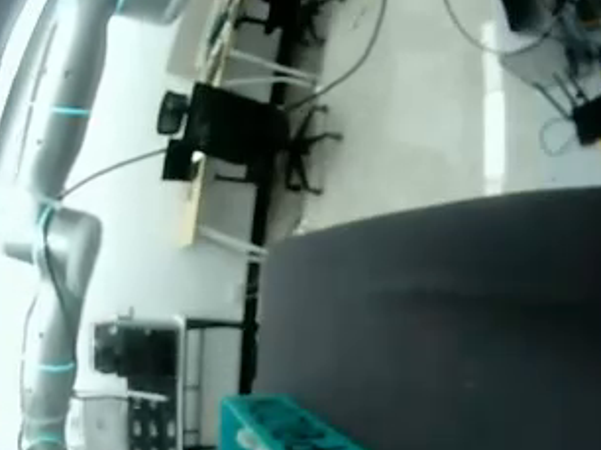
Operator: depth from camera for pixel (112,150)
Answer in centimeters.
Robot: It's roughly 311.0 cm from the lens.
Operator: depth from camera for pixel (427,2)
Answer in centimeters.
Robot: It's roughly 197.1 cm from the lens.
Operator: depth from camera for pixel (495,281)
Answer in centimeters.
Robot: It's roughly 43.5 cm from the lens.
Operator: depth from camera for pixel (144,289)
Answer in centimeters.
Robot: It's roughly 307.8 cm from the lens.
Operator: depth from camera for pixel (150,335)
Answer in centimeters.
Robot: It's roughly 271.4 cm from the lens.
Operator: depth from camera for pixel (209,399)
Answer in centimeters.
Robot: It's roughly 321.6 cm from the lens.
